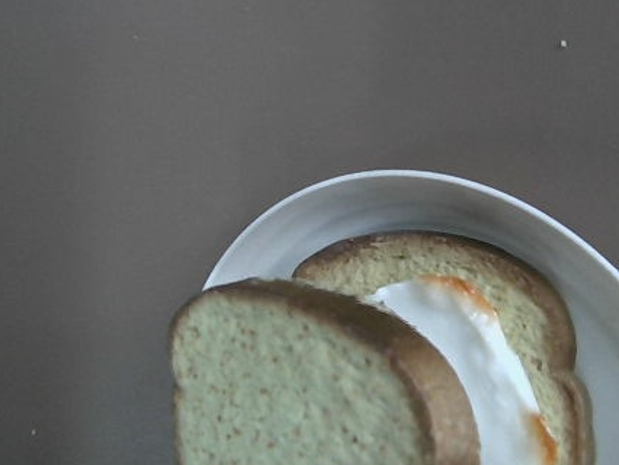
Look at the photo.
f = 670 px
How far off is point 45,348 from whoever took this picture? Roughly is fine. 37 cm, roughly.
Would you say point 307,225 is behind point 535,37, depth-wise, from the camera's view? Yes.
Need depth of point 404,372 from the camera. Roughly is fine. Somewhere near 15 cm.
Point 307,225 is how far from point 404,372? Roughly is fine. About 11 cm apart.
Give me the range from the camera to point 510,220. Roughly is fine. 21 cm or so.
Distance of point 483,403 from the lens? Roughly is fine. Depth: 19 cm.
How far does the camera sit from point 191,350? Roughly is fine. Maybe 18 cm.
